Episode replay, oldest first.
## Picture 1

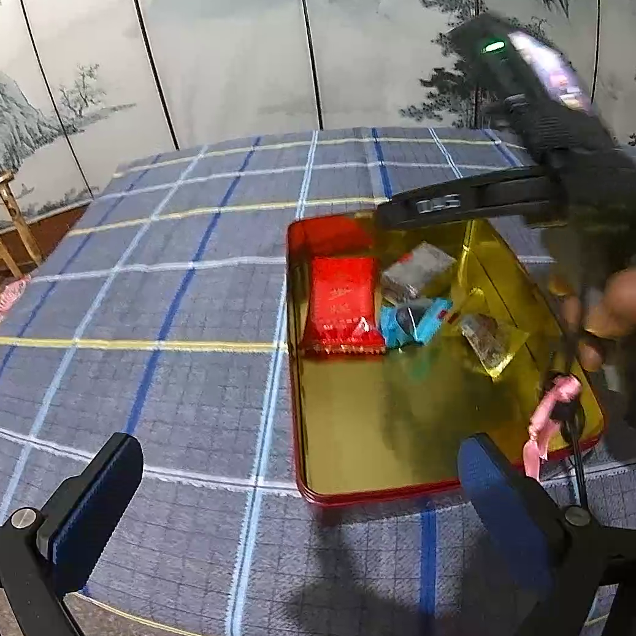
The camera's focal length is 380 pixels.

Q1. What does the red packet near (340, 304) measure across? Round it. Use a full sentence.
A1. The width of the red packet near (340, 304) is 5 centimeters.

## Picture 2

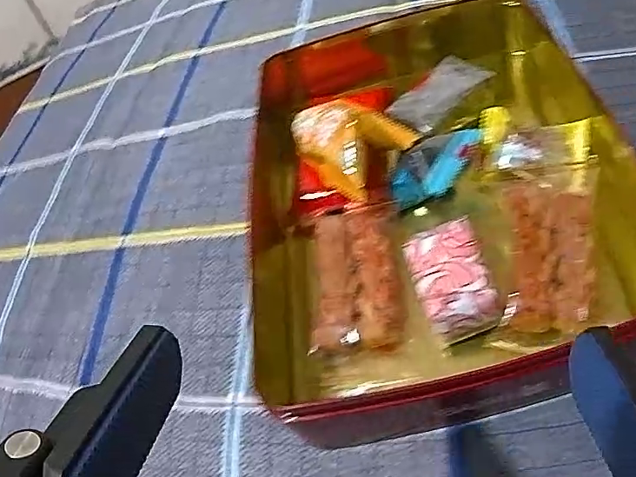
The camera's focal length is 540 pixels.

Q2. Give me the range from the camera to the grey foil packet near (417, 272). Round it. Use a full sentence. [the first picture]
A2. The depth of the grey foil packet near (417, 272) is 28 centimeters.

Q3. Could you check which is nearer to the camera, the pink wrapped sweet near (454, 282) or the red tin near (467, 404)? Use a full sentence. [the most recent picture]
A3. Of the two, the pink wrapped sweet near (454, 282) and the red tin near (467, 404), the one nearest the camera is the red tin.

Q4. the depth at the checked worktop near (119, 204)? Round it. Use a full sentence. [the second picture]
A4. The checked worktop near (119, 204) lies at roughly 36 centimeters from the camera.

